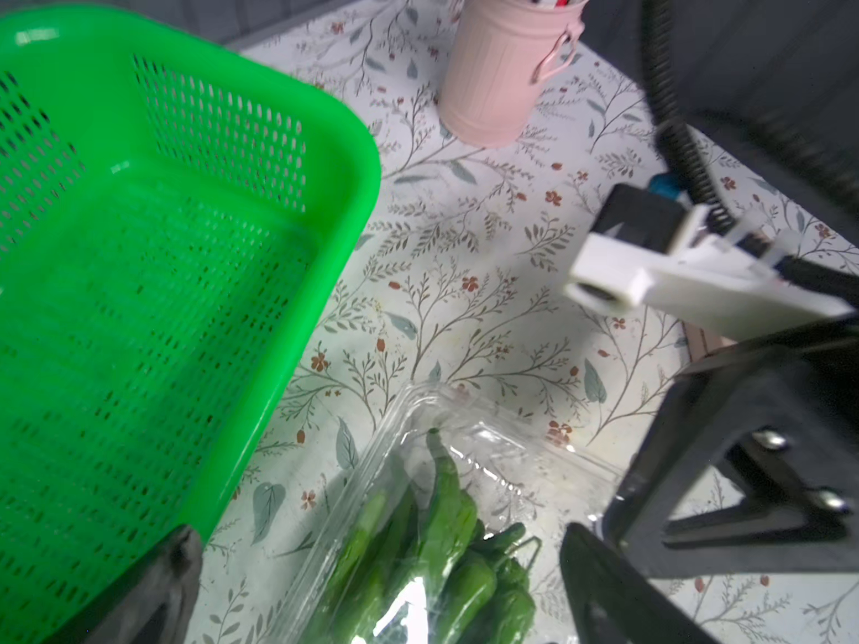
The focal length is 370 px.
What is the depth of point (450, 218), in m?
0.33
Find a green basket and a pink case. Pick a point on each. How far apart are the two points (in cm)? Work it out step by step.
Green basket: at (109, 197), depth ≈ 30.4 cm
Pink case: at (511, 40), depth ≈ 28.5 cm
Offset in the image plane ≈ 33.9 cm
Depth offset = 30.4 − 28.5 = 1.9 cm
Distance = √(offset in the image plane² + depth offset²) = √(33.9² + 1.9²) = 34.0 cm
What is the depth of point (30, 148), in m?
0.26
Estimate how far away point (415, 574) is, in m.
0.17
